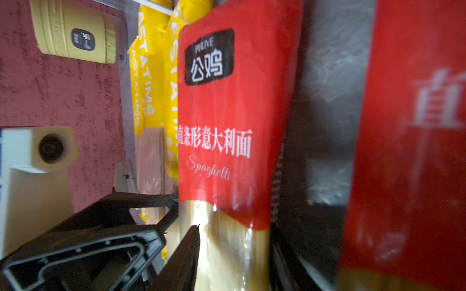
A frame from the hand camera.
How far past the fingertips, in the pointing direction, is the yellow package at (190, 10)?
Approx. 88 millimeters.
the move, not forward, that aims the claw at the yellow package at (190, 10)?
Jog 31 millimeters to the left and 116 millimeters up.
